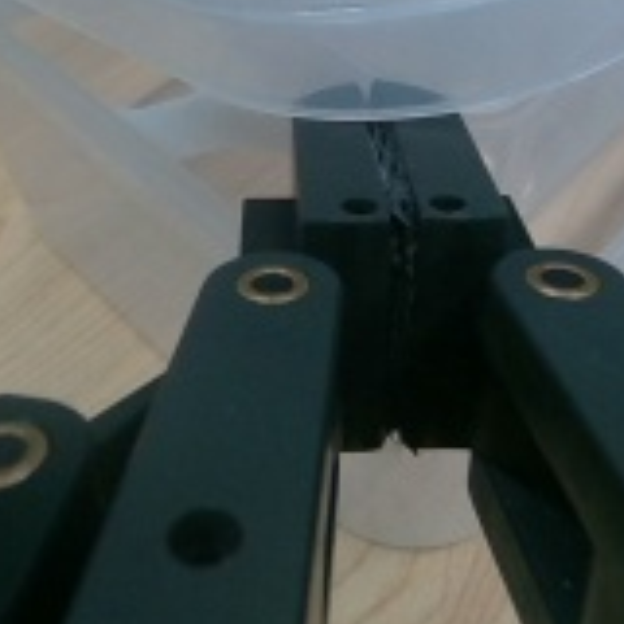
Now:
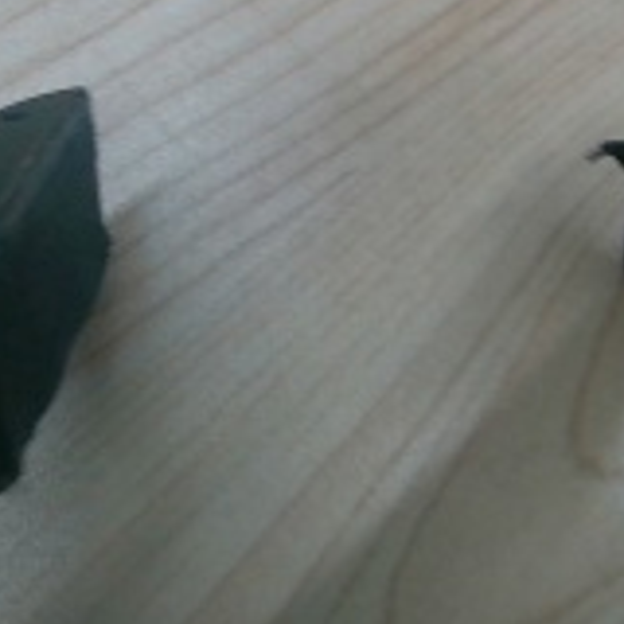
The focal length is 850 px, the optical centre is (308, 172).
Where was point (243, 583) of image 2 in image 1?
out of view
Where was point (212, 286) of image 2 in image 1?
out of view
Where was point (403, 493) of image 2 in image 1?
out of view
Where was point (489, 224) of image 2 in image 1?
out of view
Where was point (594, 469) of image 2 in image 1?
out of view
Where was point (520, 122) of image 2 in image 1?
out of view
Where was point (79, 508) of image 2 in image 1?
out of view
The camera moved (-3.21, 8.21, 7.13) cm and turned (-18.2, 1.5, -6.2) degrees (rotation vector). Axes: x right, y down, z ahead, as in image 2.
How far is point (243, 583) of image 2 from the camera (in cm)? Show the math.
Same point in image 1: out of view, so can't triangulate
Depth by eye ≈ 9.7 cm
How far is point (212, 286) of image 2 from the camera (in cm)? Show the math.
Same point in image 1: out of view, so can't triangulate
Depth by eye ≈ 11.0 cm
